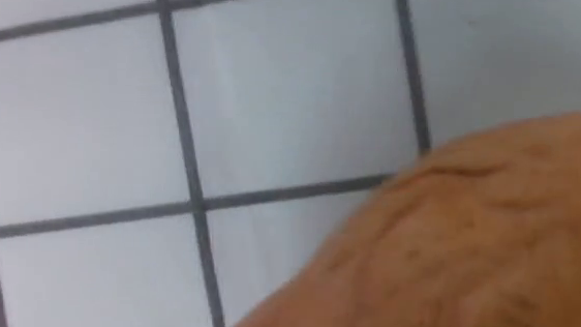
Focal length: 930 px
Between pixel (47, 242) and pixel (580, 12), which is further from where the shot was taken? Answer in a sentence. It would be pixel (47, 242).
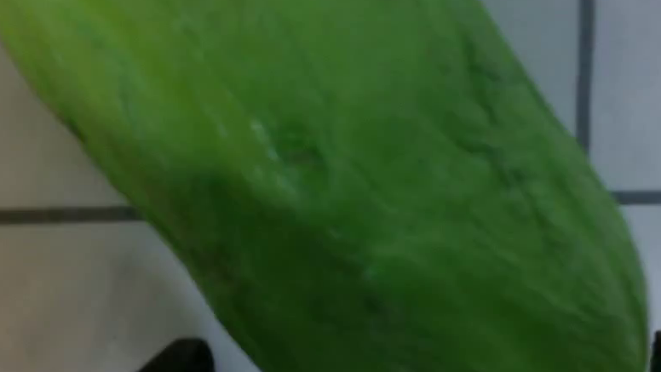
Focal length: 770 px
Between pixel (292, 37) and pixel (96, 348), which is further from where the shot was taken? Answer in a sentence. It would be pixel (96, 348).
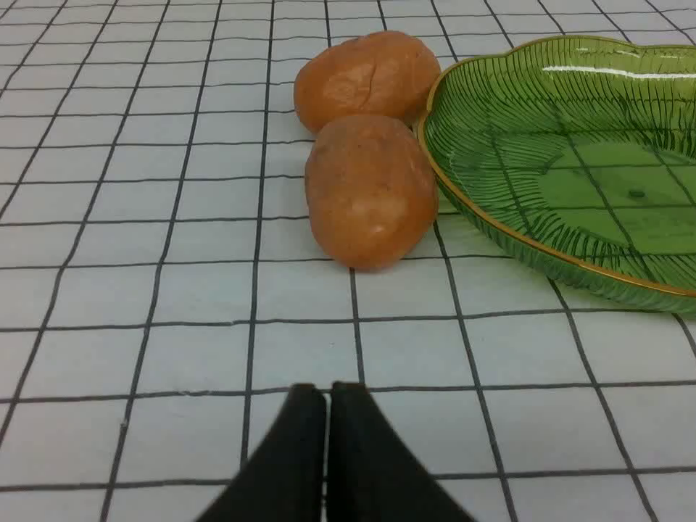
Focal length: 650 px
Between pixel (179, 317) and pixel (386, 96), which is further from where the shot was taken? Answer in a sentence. It would be pixel (386, 96).
